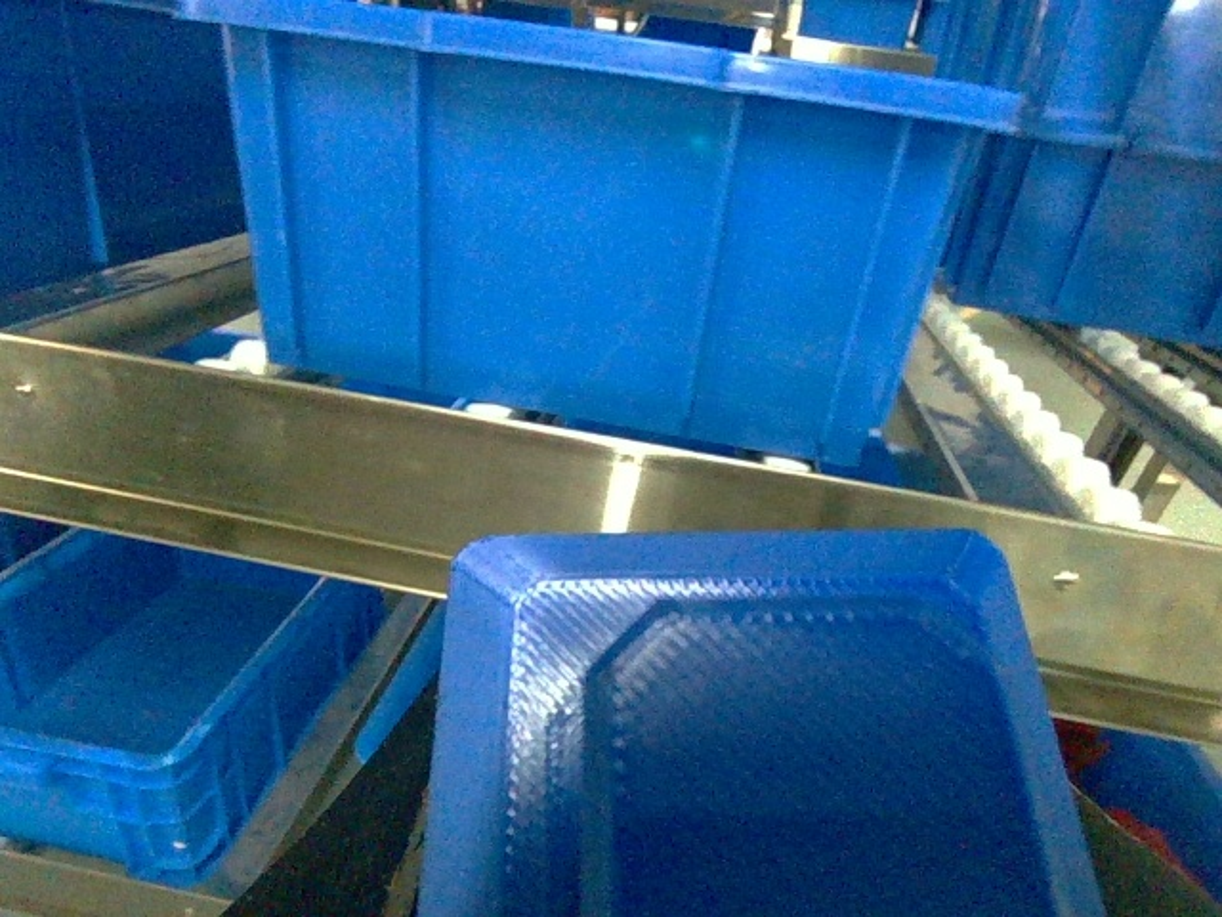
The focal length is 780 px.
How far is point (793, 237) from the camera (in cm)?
32.0
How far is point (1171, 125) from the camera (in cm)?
64.8
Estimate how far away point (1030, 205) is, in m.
0.694
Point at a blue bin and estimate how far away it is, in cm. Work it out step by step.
Position in the image: (902, 755)
Endpoints: (438, 725), (1049, 725)
Size in the image = 1049 - 438 = 611 px
Real size ≈ 5.1 cm
Distance = focal length · real size / size in the image = 780 · 5.1 / 611 = 6.5 cm
